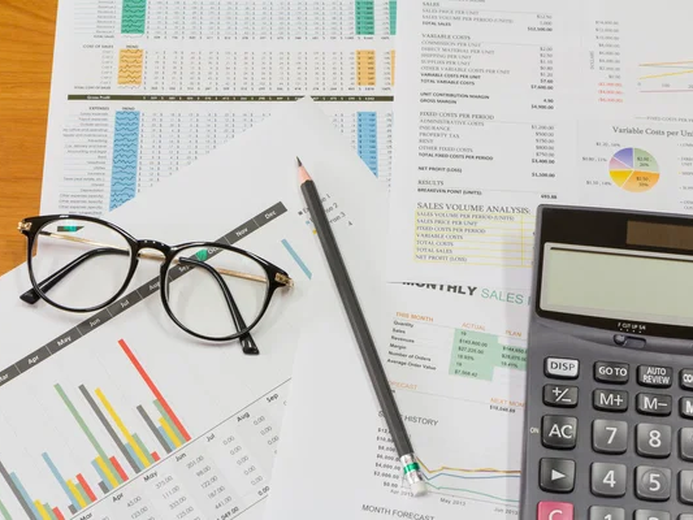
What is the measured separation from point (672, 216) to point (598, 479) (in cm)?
17

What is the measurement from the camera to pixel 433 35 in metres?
0.58

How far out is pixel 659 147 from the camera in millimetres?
546

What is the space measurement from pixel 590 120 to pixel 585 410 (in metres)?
0.23

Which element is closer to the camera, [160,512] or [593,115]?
[160,512]

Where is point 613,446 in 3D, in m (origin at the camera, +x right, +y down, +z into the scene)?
(0.15, 0.11, 0.43)

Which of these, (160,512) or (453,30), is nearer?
(160,512)

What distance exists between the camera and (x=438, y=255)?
53cm

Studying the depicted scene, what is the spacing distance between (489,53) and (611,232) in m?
0.18

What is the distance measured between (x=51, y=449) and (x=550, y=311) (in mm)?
334

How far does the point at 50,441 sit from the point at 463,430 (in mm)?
271

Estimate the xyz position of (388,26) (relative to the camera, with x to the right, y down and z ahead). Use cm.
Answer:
(3, -19, 60)

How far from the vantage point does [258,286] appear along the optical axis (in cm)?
52

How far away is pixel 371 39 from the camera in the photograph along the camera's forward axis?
23.5 inches

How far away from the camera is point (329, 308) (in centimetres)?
52

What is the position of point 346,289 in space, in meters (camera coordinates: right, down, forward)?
(0.00, 0.02, 0.51)

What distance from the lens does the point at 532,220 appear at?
532mm

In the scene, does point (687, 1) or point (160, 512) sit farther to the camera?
point (687, 1)

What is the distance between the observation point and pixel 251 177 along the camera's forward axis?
551mm

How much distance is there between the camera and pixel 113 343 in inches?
20.0

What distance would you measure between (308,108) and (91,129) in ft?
0.56
